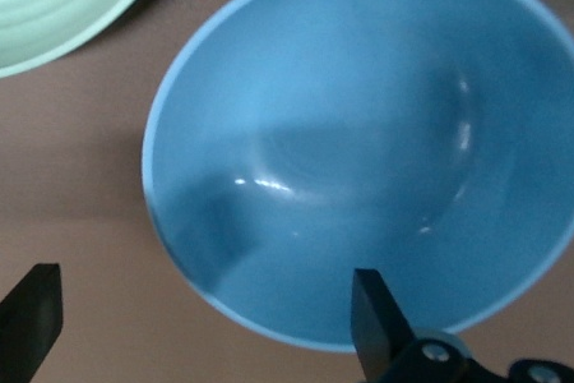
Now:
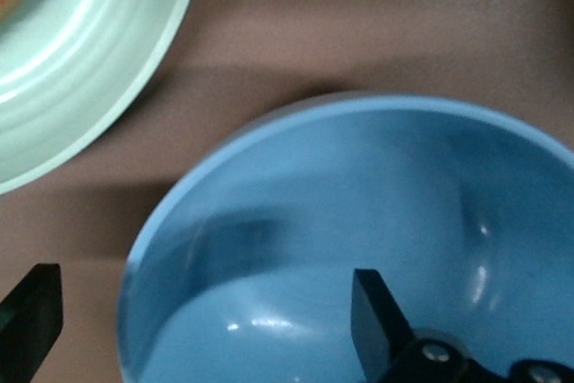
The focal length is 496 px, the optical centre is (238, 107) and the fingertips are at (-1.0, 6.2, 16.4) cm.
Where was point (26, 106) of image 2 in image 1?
out of view
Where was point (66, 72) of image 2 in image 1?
out of view
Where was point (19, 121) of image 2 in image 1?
[48, 7]
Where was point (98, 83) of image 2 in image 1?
out of view
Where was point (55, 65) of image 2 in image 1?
out of view
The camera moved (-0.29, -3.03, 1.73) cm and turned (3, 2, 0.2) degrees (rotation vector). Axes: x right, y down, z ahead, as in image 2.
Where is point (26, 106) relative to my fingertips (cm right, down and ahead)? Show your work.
In image 1: out of view, so can't triangulate
Estimated depth: about 15.4 cm
Right of the camera = (x - centre x) * depth / focal length = (26 - 238) * 15.4 / 496 = -6.6 cm
Down from the camera = (y - centre y) * depth / focal length = (106 - 107) * 15.4 / 496 = 0.0 cm
Offset = (right, down, depth) - fingertips = (-6.6, 0.0, 15.4) - (-1.0, 6.2, 16.4) = (-5.6, -6.2, -1.0) cm
Between the fingers? no
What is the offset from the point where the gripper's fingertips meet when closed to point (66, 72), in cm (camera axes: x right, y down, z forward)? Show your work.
In image 1: out of view, so can't triangulate
Estimated depth: about 15.2 cm
Right of the camera = (x - centre x) * depth / focal length = (66 - 238) * 15.2 / 496 = -5.3 cm
Down from the camera = (y - centre y) * depth / focal length = (72 - 107) * 15.2 / 496 = -1.1 cm
Offset = (right, down, depth) - fingertips = (-5.3, -1.1, 15.2) - (-1.0, 6.2, 16.4) = (-4.3, -7.3, -1.2) cm
Between the fingers? no
